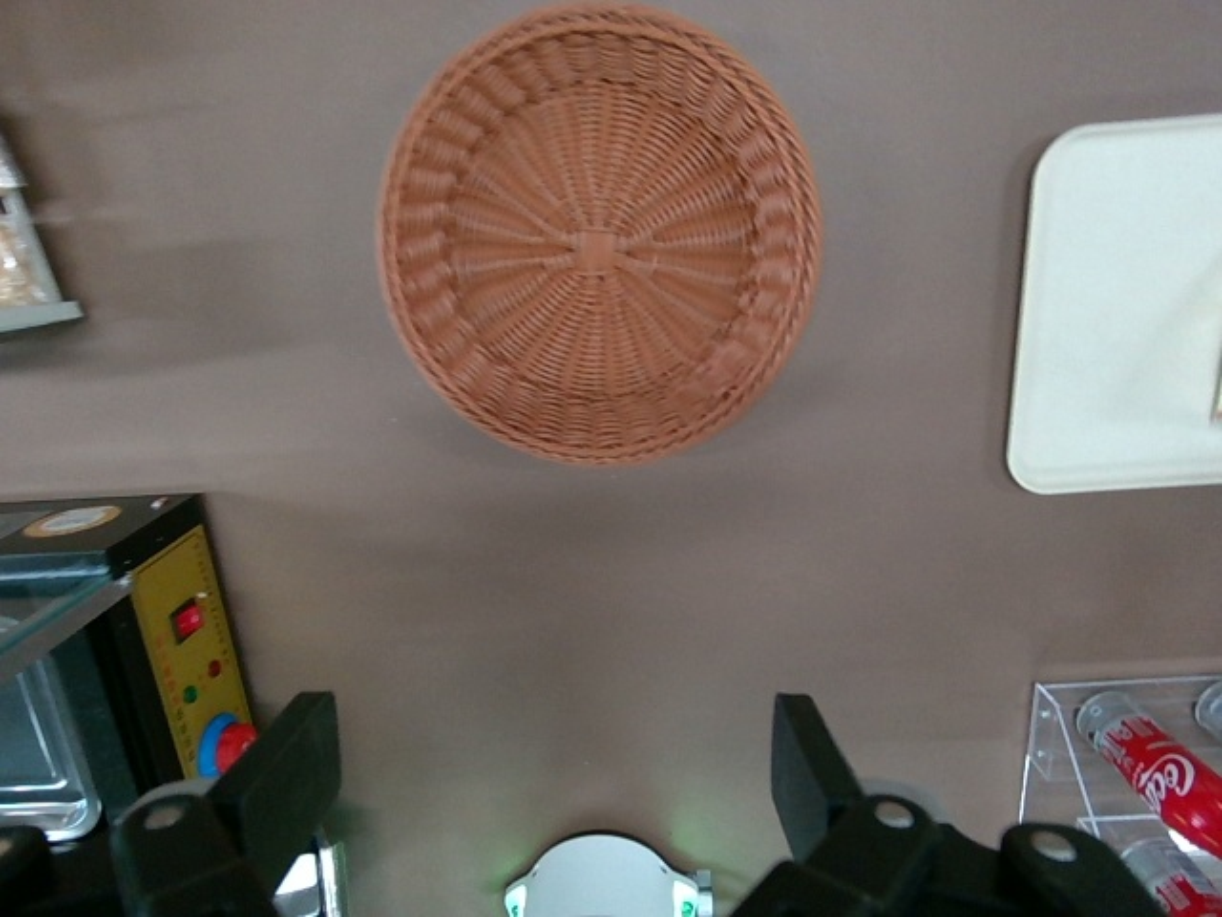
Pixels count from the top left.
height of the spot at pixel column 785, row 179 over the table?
50 millimetres
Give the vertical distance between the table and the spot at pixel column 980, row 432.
0 millimetres
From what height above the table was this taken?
563 millimetres
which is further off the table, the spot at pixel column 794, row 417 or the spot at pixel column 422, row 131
The spot at pixel column 422, row 131
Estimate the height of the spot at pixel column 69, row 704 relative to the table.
134 millimetres
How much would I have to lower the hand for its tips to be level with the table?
425 millimetres
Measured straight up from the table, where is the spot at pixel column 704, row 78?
43 millimetres
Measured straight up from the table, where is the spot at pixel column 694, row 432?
55 millimetres
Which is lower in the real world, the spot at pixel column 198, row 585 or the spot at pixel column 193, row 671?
The spot at pixel column 198, row 585
